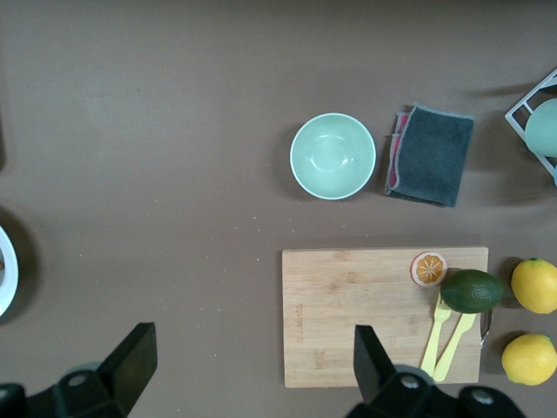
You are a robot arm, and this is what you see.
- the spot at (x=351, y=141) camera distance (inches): 19.4
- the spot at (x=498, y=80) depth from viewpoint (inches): 19.9
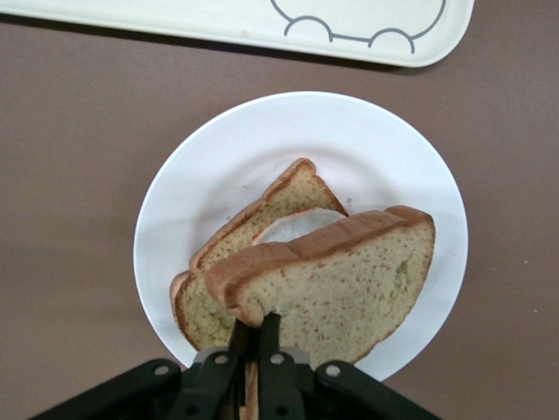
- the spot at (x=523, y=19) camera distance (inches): 9.0
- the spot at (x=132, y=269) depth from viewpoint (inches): 10.0
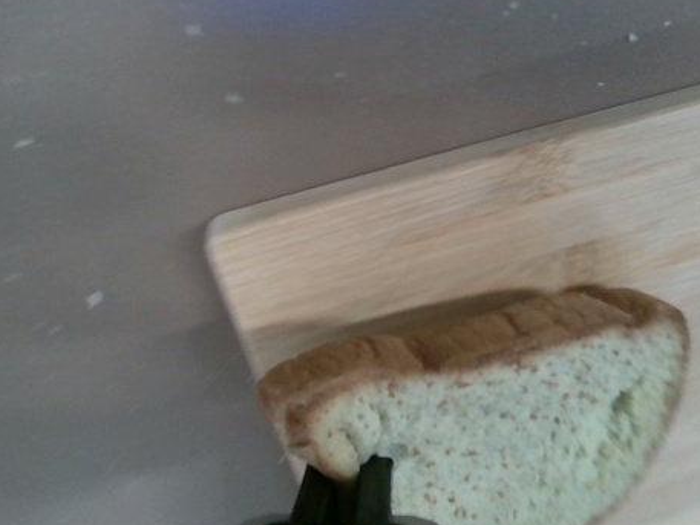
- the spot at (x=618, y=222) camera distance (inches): 7.2
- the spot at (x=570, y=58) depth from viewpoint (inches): 6.8
